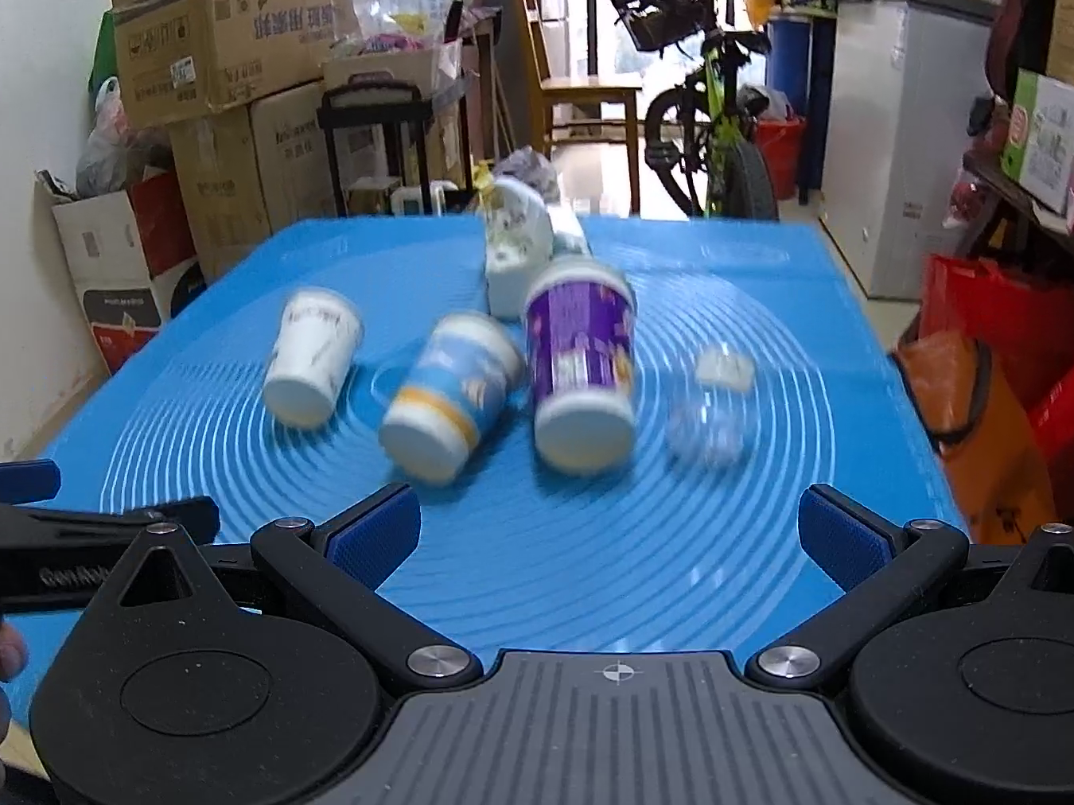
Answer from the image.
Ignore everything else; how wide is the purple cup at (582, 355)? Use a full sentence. A grasp on the purple cup at (582, 355) requires a jaw opening of about 6.0 centimeters.
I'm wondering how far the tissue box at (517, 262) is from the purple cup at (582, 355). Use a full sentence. The actual distance between the purple cup at (582, 355) and the tissue box is close to 15.9 centimeters.
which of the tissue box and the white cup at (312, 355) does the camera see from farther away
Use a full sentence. For the tissue box versus the white cup at (312, 355), the deeper object is the tissue box.
